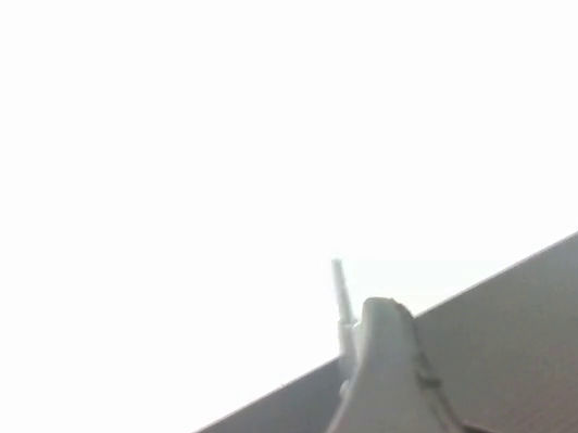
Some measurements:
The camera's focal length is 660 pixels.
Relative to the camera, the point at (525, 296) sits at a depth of 416mm.
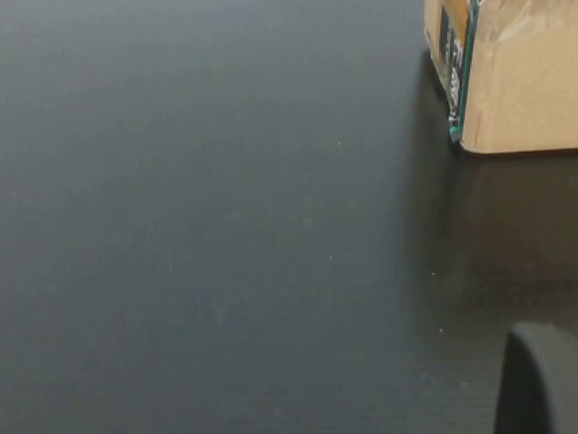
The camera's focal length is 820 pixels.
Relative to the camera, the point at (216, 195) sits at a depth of 339mm.
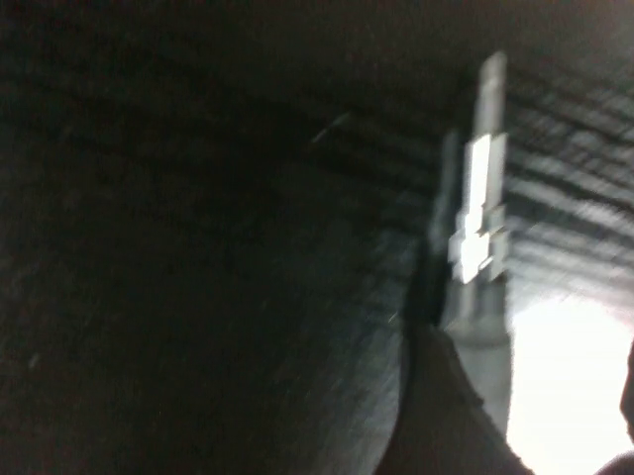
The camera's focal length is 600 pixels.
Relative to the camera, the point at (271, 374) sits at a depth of 157mm.
